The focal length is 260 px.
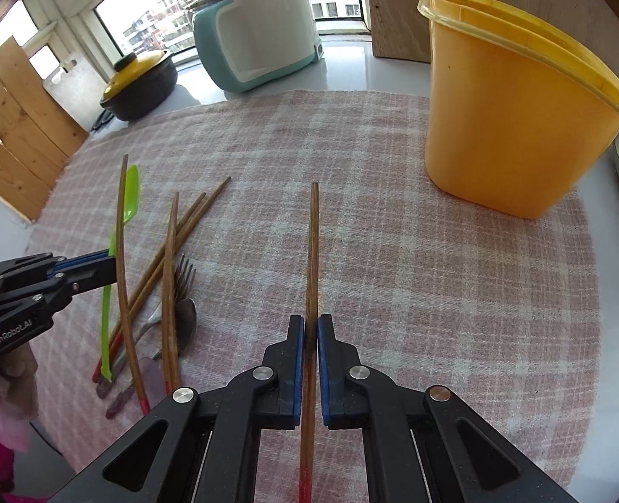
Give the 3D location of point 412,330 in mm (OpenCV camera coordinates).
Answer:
(64, 49, 147)

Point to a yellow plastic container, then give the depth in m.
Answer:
(509, 123), 0.093 m

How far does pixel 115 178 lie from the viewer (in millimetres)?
285

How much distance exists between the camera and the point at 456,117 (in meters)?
0.117

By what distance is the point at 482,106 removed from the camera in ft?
0.312

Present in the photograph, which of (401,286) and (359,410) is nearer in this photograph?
(359,410)

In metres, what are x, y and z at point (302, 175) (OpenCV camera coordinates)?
(-0.006, -0.065, 0.212)

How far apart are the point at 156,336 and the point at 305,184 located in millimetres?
176

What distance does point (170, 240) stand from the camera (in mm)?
201

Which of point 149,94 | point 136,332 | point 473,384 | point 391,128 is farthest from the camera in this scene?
point 149,94

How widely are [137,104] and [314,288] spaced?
0.464 metres

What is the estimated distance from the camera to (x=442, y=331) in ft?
0.466

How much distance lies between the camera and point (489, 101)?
9.0 cm

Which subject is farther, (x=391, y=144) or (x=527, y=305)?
(x=391, y=144)

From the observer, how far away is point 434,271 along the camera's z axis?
159 mm

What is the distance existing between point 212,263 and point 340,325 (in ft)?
0.358

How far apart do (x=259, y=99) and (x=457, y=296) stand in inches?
11.82

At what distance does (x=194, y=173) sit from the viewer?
243 millimetres

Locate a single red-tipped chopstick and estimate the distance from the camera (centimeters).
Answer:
(313, 249), 15.3 centimeters
